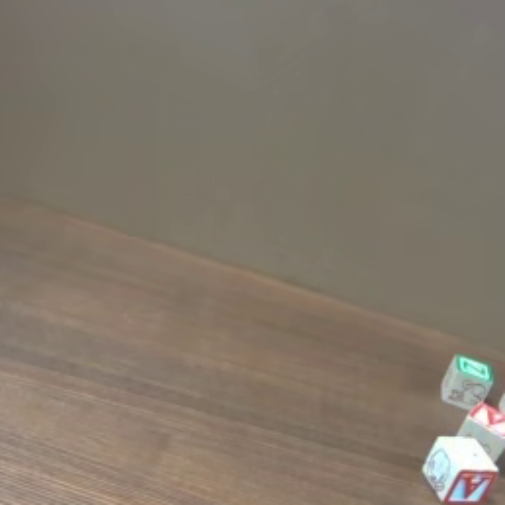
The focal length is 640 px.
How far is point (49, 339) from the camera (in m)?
0.439
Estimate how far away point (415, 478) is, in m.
0.406
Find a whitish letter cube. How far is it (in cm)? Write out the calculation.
Position in the image: (459, 468)
Endpoints: (423, 470), (496, 470)
Apparent size = 496 − 423 = 73 px
Actual size ≈ 4.4 cm
Depth = focal length × actual size / apparent size = 640 × 4.4 / 73 = 38.6 cm
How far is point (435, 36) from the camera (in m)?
0.510
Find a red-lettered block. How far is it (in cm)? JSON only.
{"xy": [490, 425], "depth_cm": 43.4}
